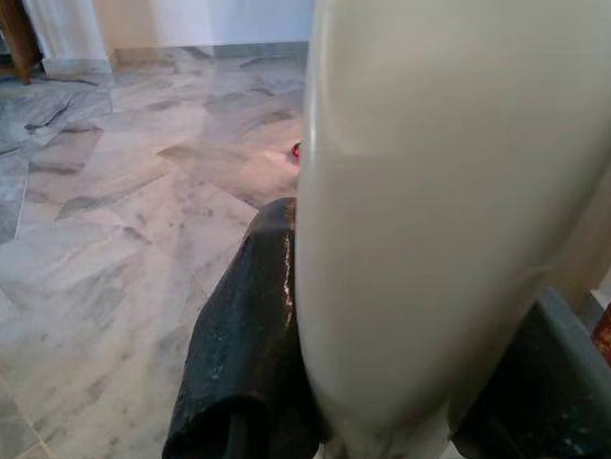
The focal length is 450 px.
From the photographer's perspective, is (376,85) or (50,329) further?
(50,329)

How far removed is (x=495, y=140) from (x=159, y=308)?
3.579ft

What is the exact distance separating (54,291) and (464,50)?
1.247 meters

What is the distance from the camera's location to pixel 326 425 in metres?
0.066

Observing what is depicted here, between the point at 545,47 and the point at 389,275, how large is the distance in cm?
3.3

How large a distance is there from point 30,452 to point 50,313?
0.330 m

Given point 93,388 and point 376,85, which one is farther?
point 93,388

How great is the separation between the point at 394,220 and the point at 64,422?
99.3cm

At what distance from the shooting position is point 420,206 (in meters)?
0.058

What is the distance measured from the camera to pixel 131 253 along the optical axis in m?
1.219

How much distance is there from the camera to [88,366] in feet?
3.101

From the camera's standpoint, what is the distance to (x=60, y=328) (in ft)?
3.345

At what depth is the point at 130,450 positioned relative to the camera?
81.7 centimetres

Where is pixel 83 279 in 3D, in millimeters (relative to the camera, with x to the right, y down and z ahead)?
(-559, 128, 1142)

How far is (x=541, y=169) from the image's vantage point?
5.3 cm

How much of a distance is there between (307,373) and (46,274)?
1.285m

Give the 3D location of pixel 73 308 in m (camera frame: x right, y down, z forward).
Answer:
(-0.545, 0.187, 1.066)

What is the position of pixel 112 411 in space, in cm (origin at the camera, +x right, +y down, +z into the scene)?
(-36.9, 35.0, 87.0)

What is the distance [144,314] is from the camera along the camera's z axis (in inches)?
41.36

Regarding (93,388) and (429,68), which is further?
(93,388)

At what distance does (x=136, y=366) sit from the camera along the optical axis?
94.3 cm
